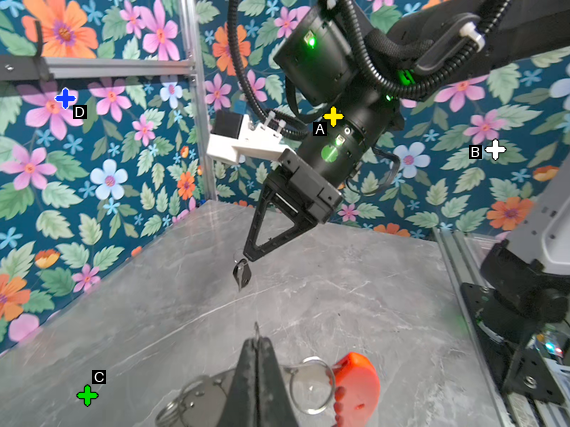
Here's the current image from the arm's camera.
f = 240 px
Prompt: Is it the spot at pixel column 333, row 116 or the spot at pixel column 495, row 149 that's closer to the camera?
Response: It looks like the spot at pixel column 333, row 116 is nearer.

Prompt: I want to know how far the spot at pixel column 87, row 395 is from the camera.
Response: About 31.2 cm.

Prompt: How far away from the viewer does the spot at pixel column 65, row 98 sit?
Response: Approximately 41.2 cm.

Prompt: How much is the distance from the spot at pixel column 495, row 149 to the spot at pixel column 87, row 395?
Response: That's roughly 90.2 cm.

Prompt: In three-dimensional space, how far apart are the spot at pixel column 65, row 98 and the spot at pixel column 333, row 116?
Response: Straight line: 50.8 cm.

